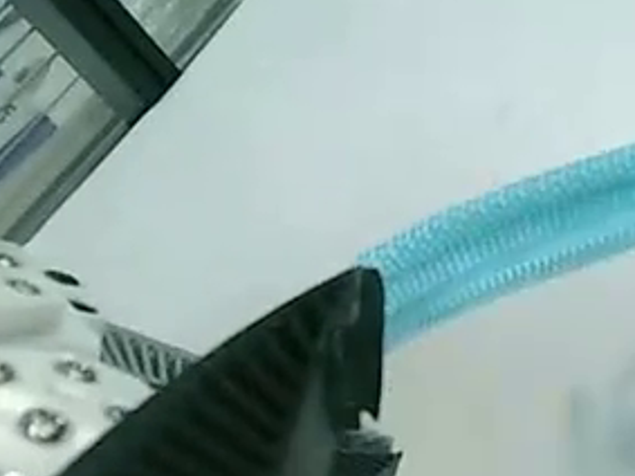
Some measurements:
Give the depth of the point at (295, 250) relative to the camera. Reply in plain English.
The point at (295, 250) appears at a camera distance of 0.509 metres.

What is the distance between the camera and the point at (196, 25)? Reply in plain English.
The camera is separated from the point at (196, 25) by 0.753 metres.

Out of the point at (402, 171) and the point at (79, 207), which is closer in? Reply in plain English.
In this photo, of the point at (402, 171) and the point at (79, 207), the one closer to the camera is the point at (402, 171).

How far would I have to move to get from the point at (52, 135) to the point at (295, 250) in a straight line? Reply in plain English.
Taking depth into account, the point at (52, 135) and the point at (295, 250) are 0.283 metres apart.

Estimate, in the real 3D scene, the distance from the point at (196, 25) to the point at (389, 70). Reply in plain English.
A string stretched from the point at (196, 25) to the point at (389, 70) would measure 0.234 metres.

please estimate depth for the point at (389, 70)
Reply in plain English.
As far as I can tell, the point at (389, 70) is 0.567 metres from the camera.

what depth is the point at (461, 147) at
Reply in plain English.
The image puts the point at (461, 147) at a depth of 0.491 metres.

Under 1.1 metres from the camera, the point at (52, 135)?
Yep.

